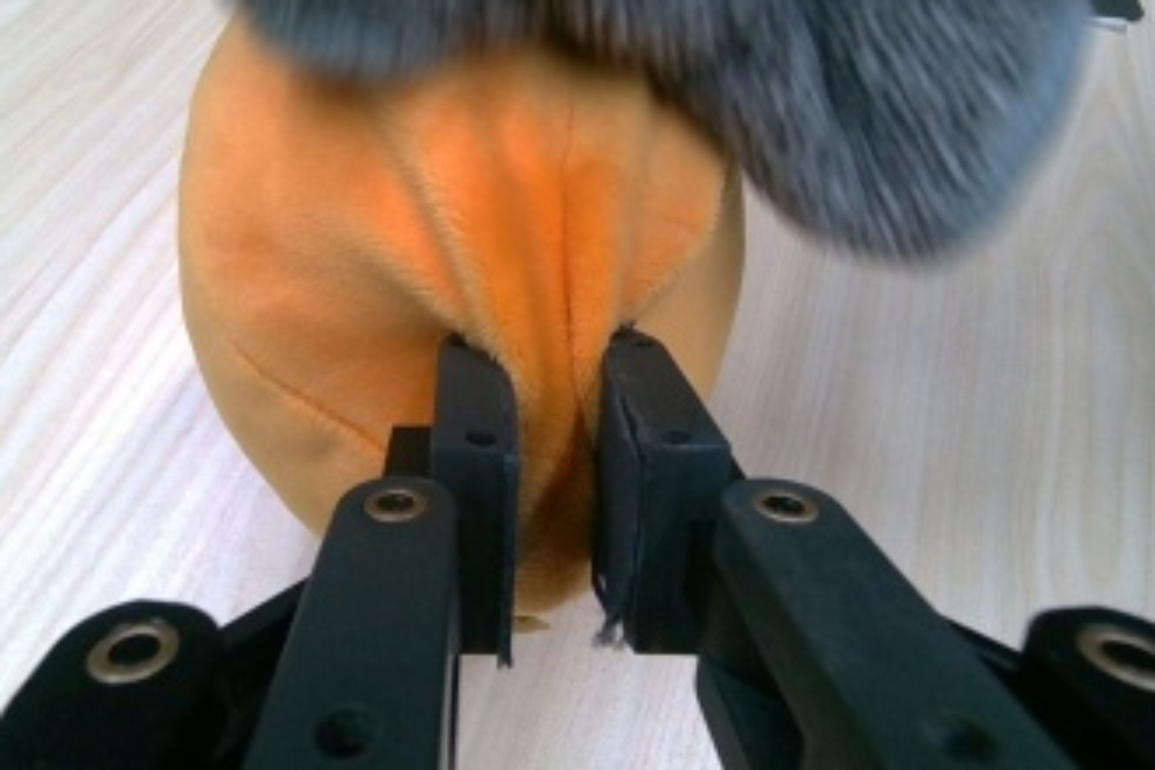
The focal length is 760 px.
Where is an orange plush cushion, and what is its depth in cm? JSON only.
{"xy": [491, 201], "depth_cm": 8.7}
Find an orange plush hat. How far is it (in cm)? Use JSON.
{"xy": [491, 96], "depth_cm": 8.7}
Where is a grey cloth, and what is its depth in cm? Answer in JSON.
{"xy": [862, 54], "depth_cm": 9.8}
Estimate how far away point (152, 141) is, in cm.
27.7
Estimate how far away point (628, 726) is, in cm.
17.3
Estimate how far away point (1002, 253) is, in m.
0.248
